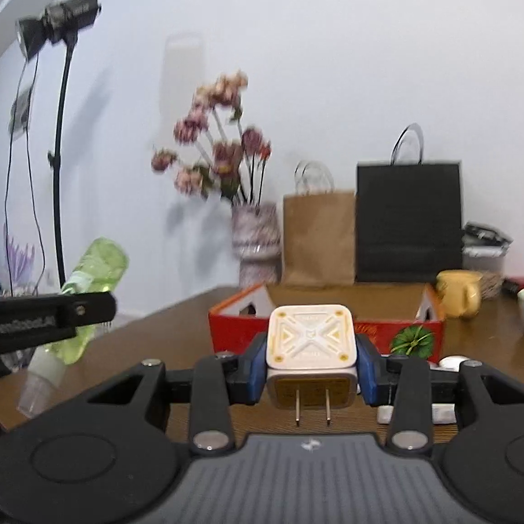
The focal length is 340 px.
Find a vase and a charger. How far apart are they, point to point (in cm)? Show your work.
Vase: at (257, 233), depth ≈ 87.4 cm
Charger: at (312, 344), depth ≈ 13.1 cm
Difference in the image plane ≈ 17.9 cm
Depth difference = 87.4 - 13.1 = 74.3 cm
Straight-line distance = √(difference in the image plane² + depth difference²) = √(17.9² + 74.3²) = 76.4 cm
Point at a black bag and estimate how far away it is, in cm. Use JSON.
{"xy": [408, 207], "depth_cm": 76.2}
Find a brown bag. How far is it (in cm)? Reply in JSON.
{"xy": [317, 221], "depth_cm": 88.3}
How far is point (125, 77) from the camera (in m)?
1.086
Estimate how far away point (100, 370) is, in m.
0.422
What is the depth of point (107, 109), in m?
1.132
